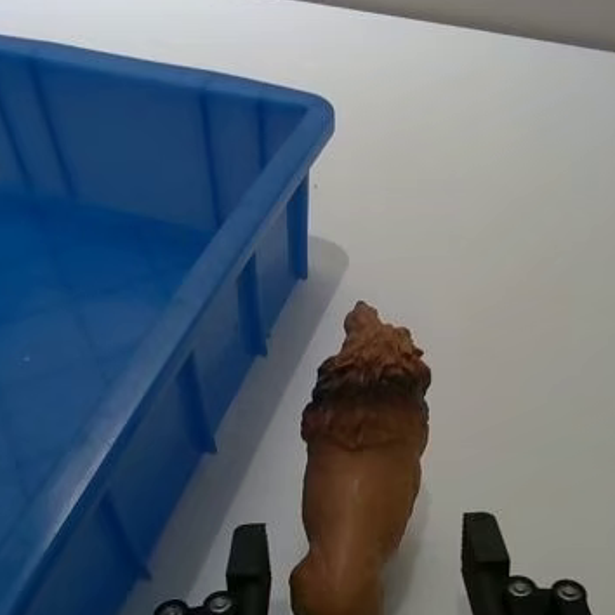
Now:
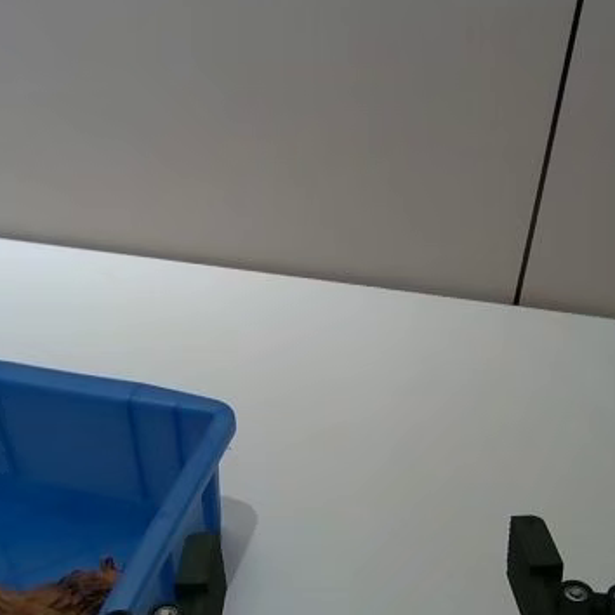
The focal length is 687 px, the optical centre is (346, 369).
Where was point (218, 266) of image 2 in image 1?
[301, 2]
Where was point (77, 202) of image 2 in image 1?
out of view
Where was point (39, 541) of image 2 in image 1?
[97, 266]
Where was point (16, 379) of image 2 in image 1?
[66, 61]
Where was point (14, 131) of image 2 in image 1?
out of view
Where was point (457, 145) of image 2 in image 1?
out of view
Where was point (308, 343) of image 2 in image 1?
[408, 85]
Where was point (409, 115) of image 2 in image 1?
out of view
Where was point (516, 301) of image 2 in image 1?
out of view
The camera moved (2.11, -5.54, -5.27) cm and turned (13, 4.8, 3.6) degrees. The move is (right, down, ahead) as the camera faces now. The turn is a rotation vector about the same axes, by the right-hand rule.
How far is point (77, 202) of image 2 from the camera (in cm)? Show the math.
Same point in image 1: out of view, so can't triangulate
Depth ≈ 57.4 cm
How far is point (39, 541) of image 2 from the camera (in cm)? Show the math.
Same point in image 1: (97, 266)
Lens distortion: small
Without the rotation = (97, 266) rotated by (-13, -4.8, -3.6) degrees = (30, 440)
Shift in y = 440 - 541 = -101 px
Pixels from centre = 440 - 369 = 71 px
Depth = (focal length * move down - pixels from centre * move ahead) / shift = (687 * (-5.54) - 71 * (-5.27)) / (-101) = (-3805.98 - (-374.17)) / (-101) = -3431.81 / (-101) = 34.0 cm
